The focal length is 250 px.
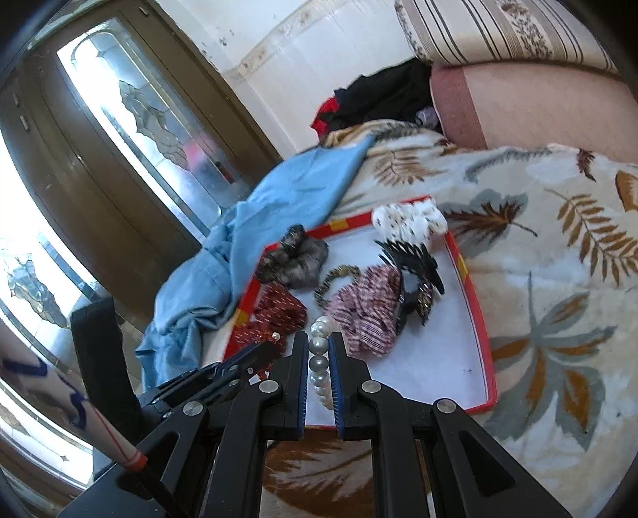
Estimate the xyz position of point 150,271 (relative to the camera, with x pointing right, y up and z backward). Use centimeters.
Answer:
(-64.8, 1.5, -81.5)

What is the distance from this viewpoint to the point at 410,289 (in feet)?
0.713

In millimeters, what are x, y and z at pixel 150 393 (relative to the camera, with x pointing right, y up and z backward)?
(-141, -102, -159)

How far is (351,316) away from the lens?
0.696 feet

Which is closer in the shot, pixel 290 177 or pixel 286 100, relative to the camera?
pixel 290 177

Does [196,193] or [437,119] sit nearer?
[437,119]

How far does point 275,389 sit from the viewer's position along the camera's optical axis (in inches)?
2.91

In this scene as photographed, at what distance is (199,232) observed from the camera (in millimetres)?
953

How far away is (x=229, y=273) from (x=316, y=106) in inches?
34.10

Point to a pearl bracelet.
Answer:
(319, 363)

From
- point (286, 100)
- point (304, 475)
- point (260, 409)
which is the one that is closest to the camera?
point (260, 409)

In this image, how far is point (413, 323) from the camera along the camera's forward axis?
0.680 ft

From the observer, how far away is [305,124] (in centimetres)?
98.9

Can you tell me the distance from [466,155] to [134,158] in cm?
108.6

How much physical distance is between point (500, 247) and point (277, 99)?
113.7 centimetres

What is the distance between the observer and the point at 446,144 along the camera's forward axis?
41.8 centimetres

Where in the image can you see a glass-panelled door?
(132, 140)

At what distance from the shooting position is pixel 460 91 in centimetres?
33.0

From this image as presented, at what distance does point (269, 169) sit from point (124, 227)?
0.727 meters
